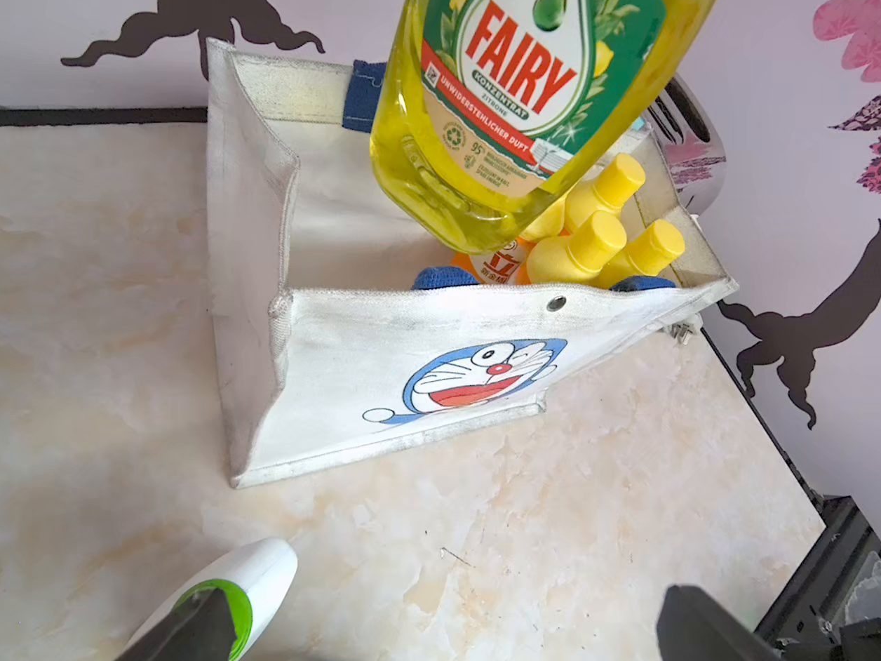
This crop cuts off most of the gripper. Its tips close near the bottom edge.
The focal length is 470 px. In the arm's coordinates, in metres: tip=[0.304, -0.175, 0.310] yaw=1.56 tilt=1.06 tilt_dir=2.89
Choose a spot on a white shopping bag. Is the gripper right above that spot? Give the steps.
White shopping bag: at (359, 367)
Going straight down, the gripper lands at: (276, 643)
Offset right in the picture ≈ 0.004 m
Offset up in the picture ≈ 0.118 m
Picture right, in the arm's axes = (cos(yaw), sin(yaw)) = (cos(1.56), sin(1.56)) = (0.011, 1.000)
Picture up, in the arm's axes = (-sin(yaw), cos(yaw)) = (-1.000, 0.011)
Move = offset right * picture right + offset up * picture up = 0.004 * (0.011, 1.000) + 0.118 * (-1.000, 0.011) = (-0.118, 0.005) m
Goal = tip + move = (0.304, -0.175) + (-0.118, 0.005) = (0.186, -0.170) m
Length of the move = sqrt((-0.118)^2 + 0.005^2) = 0.118 m
Lined up (within 0.02 m)? 0.118 >= 0.02, so no
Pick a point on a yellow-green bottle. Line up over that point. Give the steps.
Yellow-green bottle: at (541, 40)
Going straight down, the gripper lands at: (276, 643)
Offset right in the picture ≈ 0.022 m
Offset up in the picture ≈ 0.158 m
Picture right, in the arm's axes = (cos(yaw), sin(yaw)) = (cos(1.56), sin(1.56)) = (0.011, 1.000)
Picture up, in the arm's axes = (-sin(yaw), cos(yaw)) = (-1.000, 0.011)
Move = offset right * picture right + offset up * picture up = 0.022 * (0.011, 1.000) + 0.158 * (-1.000, 0.011) = (-0.158, 0.024) m
Goal = tip + move = (0.304, -0.175) + (-0.158, 0.024) = (0.146, -0.151) m
Length of the move = sqrt((-0.158)^2 + 0.024^2) = 0.160 m
Lined up to begin with (within 0.02 m)? 0.160 >= 0.02, so no
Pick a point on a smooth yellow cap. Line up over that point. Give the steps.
Smooth yellow cap: at (621, 177)
Going straight down, the gripper lands at: (276, 643)
Offset right in the picture ≈ 0.164 m
Offset up in the picture ≈ 0.263 m
Picture right, in the arm's axes = (cos(yaw), sin(yaw)) = (cos(1.56), sin(1.56)) = (0.011, 1.000)
Picture up, in the arm's axes = (-sin(yaw), cos(yaw)) = (-1.000, 0.011)
Move = offset right * picture right + offset up * picture up = 0.164 * (0.011, 1.000) + 0.263 * (-1.000, 0.011) = (-0.261, 0.167) m
Goal = tip + move = (0.304, -0.175) + (-0.261, 0.167) = (0.043, -0.008) m
Length of the move = sqrt((-0.261)^2 + 0.167^2) = 0.310 m
Lined up to begin with (within 0.02 m)? 0.310 >= 0.02, so no
